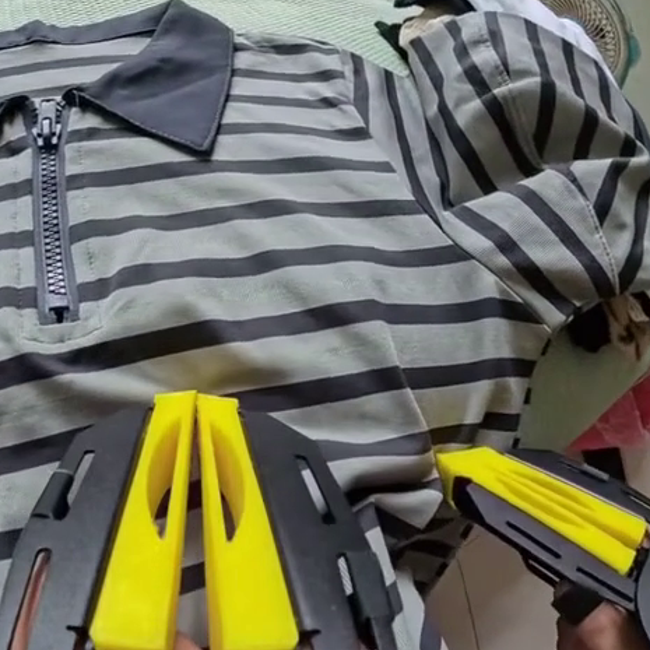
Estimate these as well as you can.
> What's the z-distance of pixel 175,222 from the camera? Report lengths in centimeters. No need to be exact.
20
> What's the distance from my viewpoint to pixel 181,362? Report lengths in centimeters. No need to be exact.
17
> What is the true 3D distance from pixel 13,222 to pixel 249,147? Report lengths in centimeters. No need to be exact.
15
